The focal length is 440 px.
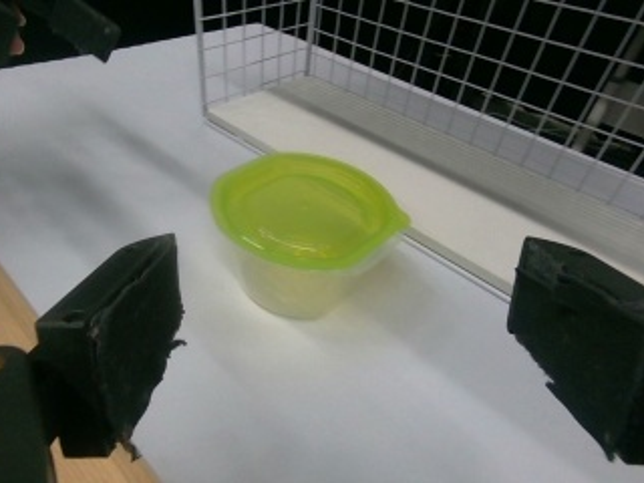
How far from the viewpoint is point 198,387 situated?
224mm

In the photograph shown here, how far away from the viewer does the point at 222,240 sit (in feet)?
1.014

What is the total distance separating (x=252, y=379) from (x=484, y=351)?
13.8 cm

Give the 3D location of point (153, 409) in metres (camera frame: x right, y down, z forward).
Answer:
(-0.083, 0.083, 0.212)

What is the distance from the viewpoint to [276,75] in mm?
539

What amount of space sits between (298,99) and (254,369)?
31.8 centimetres

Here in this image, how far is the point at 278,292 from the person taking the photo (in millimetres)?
254

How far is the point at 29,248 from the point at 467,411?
288 mm

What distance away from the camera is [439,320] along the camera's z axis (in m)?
0.279

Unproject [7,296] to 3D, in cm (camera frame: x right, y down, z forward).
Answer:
(-18.8, 3.3, 25.1)

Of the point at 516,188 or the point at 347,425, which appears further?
the point at 516,188

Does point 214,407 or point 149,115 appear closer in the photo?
point 214,407

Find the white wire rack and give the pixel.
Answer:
[500,111]

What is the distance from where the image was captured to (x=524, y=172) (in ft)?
1.331

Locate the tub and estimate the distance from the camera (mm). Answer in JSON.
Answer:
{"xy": [308, 228], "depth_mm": 245}

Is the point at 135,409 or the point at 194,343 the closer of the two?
the point at 135,409

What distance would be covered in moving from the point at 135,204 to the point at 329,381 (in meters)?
0.200

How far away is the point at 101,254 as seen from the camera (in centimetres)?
28.4

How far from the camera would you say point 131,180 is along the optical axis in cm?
34.8
